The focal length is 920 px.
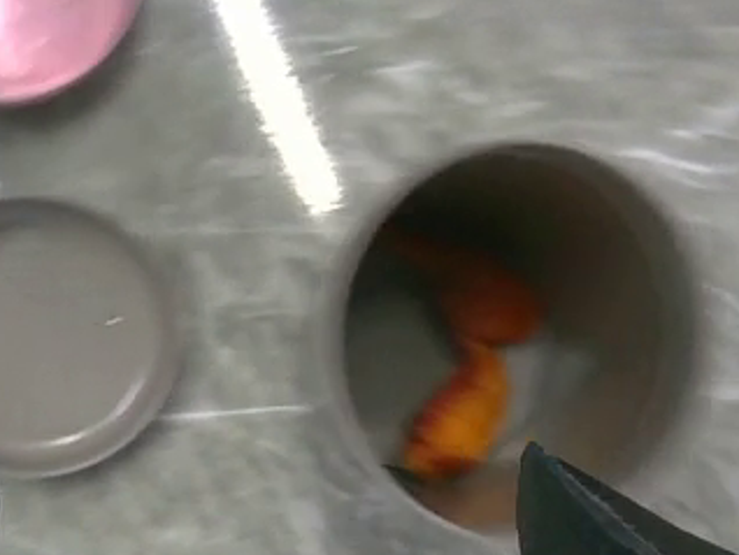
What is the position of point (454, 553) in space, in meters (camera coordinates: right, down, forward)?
(0.036, 0.118, 0.388)

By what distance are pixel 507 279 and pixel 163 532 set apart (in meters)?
0.18

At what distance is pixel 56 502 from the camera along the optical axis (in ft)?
1.21

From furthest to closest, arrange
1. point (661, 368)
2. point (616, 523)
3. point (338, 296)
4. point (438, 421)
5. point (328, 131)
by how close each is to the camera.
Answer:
point (328, 131)
point (438, 421)
point (661, 368)
point (338, 296)
point (616, 523)

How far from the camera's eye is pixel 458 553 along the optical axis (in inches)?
15.27

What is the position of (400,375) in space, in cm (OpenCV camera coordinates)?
(1.3, 4.2, 38.7)

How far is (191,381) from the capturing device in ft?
1.25

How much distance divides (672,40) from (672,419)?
0.740 feet

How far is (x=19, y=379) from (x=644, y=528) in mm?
320

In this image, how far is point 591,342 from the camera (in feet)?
1.01

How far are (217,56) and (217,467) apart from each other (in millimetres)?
175

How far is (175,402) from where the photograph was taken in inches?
14.95

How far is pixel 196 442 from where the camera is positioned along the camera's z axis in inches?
14.92

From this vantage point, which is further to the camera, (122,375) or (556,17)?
(556,17)

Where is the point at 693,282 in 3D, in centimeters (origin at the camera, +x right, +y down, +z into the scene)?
(8.5, 0.2, 25.2)

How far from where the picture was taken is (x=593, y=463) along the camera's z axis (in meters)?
0.26

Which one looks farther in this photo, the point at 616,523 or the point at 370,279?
the point at 370,279

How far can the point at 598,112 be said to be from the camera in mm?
412

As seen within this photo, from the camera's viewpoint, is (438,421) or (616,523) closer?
(616,523)

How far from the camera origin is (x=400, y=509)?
1.269 ft

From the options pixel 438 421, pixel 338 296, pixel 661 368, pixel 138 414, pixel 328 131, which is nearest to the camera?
pixel 338 296

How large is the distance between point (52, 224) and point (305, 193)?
108 mm

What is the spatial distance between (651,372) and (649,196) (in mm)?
51
